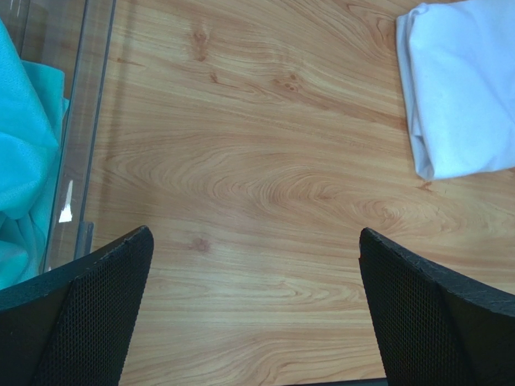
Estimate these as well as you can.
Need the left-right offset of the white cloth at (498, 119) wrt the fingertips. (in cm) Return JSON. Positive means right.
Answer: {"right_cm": 27.2}
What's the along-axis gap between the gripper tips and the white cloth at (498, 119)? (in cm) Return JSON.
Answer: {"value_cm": 24.1}
